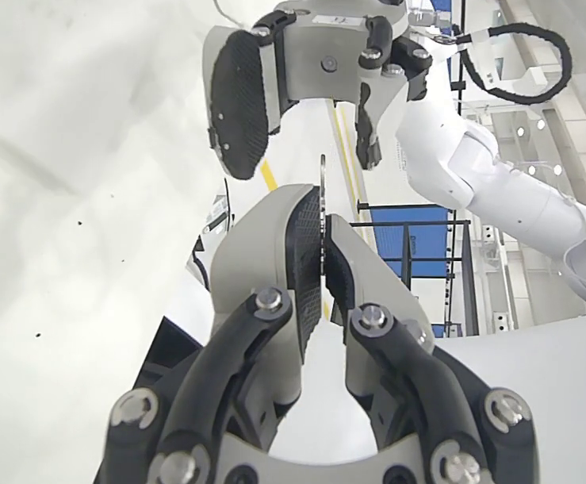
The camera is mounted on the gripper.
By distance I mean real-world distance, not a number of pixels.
Going straight from point [323, 5] to point [537, 391] covers 42 cm.
The camera is separated from point [323, 5] by 20 cm.
By my estimate, point [92, 182] is 25 cm from the camera.
Point [190, 32] has a depth from the camera of 34 cm.
By my estimate, point [345, 4] is 20 cm from the camera.
The z-distance from the camera to point [537, 391] is 38 cm.
